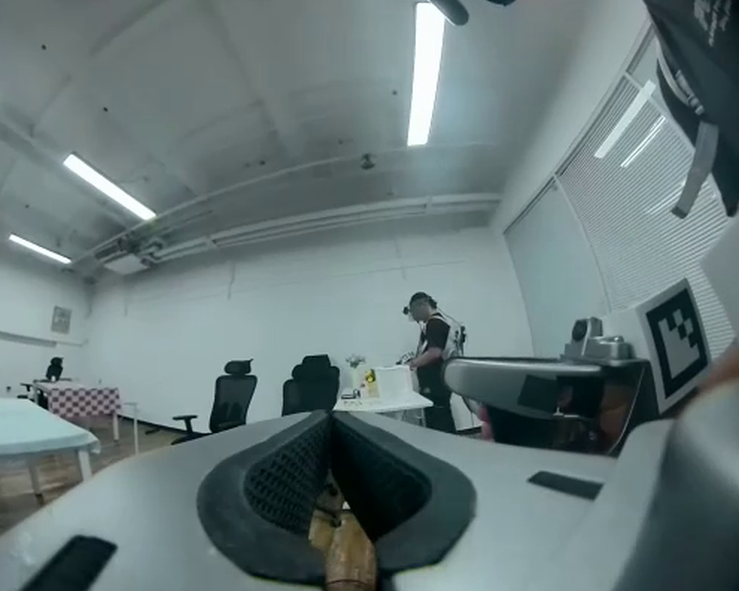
What's the camera's distance to the spot at pixel x=453, y=401? Round it. Spell it out. Two hundred forty-three centimetres
Camera-to-spot at pixel x=164, y=234 range? Round it. Spell it out. Two hundred sixty-eight centimetres
For the spot at pixel x=291, y=392 and the spot at pixel x=279, y=285, which is farther from the camera? The spot at pixel x=279, y=285
For the log: distance between the spot at pixel x=291, y=392 and the spot at pixel x=224, y=256? Round it. Spell it out. Two hundred forty-nine centimetres
In this picture, how far from the camera is the spot at pixel x=224, y=256? Round it. Spell it out. Two hundred ninety-nine centimetres
Find the real distance, not the image one, between the spot at pixel x=374, y=314 and the spot at pixel x=152, y=362. Round it. Spell it out. Three hundred fifty-nine centimetres
